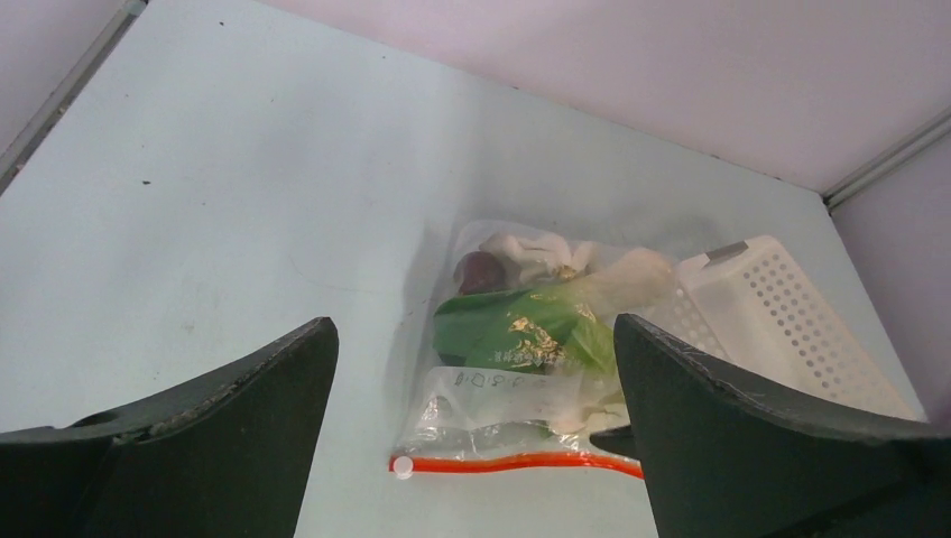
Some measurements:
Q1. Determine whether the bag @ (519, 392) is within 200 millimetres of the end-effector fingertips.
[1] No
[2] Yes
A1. 1

